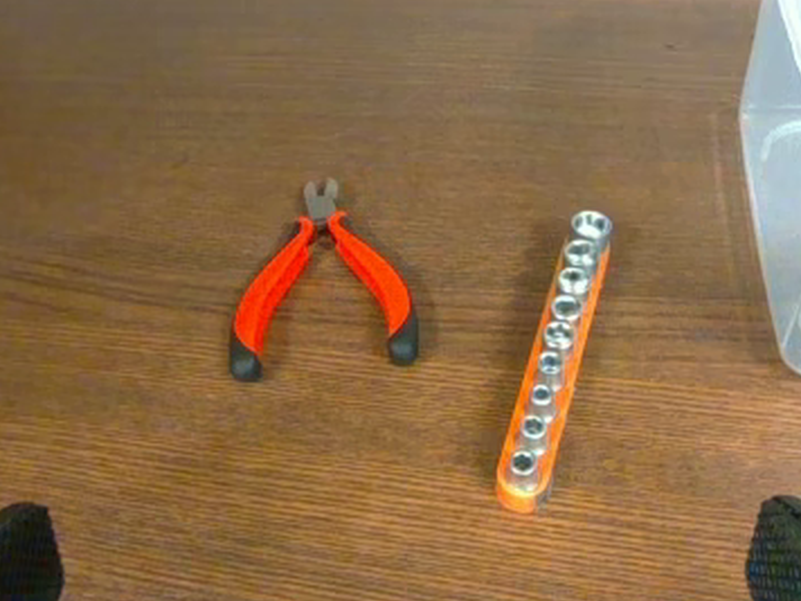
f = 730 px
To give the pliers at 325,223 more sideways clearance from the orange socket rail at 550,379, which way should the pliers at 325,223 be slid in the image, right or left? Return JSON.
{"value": "left"}
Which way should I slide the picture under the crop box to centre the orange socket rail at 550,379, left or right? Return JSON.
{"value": "left"}
